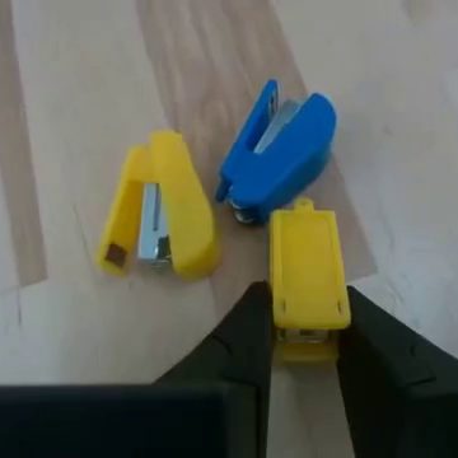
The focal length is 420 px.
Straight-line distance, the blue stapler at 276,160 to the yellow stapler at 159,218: 3.4cm.
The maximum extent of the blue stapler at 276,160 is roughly 3.9cm.
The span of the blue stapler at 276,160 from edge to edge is 2.5cm.
